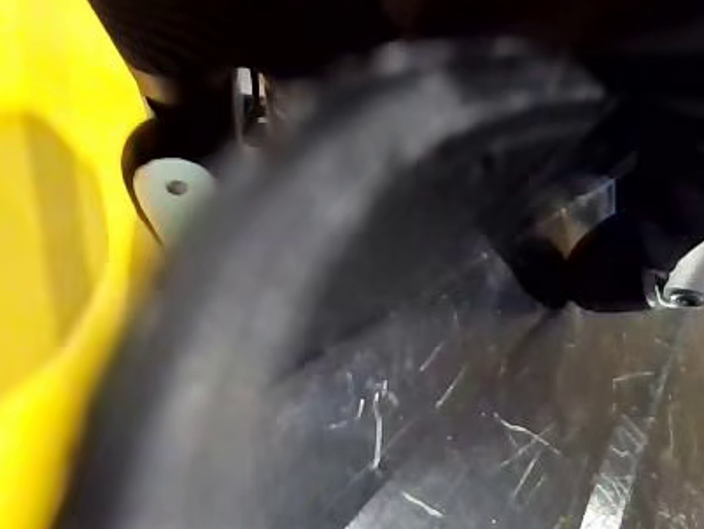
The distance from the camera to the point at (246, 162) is 98 mm.
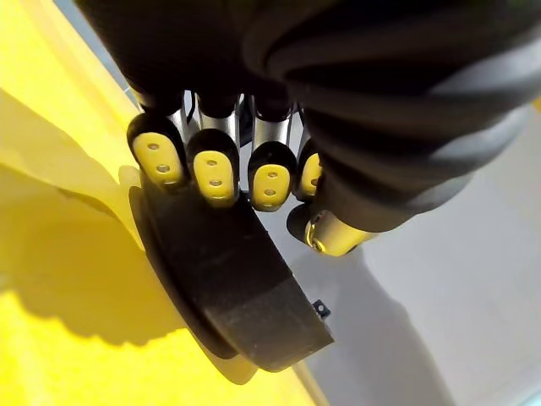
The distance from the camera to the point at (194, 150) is 91 mm.
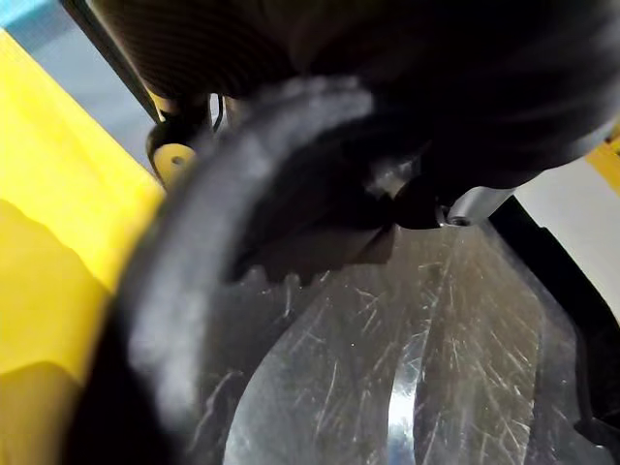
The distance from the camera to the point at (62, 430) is 68 mm.
